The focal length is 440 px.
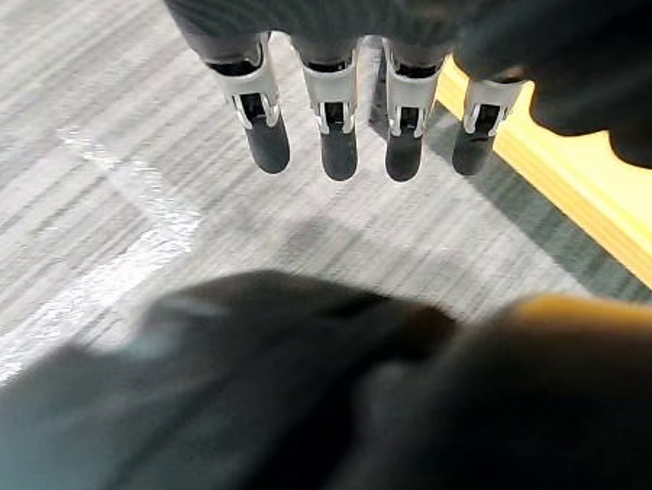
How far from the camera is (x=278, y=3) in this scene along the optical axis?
7.5 centimetres

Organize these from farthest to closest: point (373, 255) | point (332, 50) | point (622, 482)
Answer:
point (373, 255), point (332, 50), point (622, 482)

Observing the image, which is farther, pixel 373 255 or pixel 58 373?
pixel 373 255

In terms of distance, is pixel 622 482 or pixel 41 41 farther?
pixel 41 41

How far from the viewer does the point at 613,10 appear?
0.06m

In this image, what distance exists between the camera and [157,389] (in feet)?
0.34

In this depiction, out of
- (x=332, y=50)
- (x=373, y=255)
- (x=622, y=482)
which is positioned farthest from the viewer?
(x=373, y=255)

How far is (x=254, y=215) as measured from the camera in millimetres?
612

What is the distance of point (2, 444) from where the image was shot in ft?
0.35

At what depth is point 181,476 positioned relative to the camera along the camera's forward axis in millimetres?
84

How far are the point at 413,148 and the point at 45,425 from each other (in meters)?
0.14

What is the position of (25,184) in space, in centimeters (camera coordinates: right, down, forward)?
(-41.0, -8.3, 66.4)

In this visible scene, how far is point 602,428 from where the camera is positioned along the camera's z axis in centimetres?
7.5

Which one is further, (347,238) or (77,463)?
(347,238)

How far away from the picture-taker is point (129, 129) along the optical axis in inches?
26.73

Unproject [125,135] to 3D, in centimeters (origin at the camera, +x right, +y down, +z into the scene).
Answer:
(-28.5, -15.8, 67.7)

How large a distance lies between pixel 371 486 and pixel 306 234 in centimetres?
53.6

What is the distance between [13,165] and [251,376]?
2.369 ft

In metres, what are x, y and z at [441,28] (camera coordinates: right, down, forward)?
(0.024, -0.044, 0.086)

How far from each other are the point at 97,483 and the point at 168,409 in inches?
0.66

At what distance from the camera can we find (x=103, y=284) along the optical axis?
0.61m

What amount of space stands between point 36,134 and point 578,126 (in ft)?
2.52

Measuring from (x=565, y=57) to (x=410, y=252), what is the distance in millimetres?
522
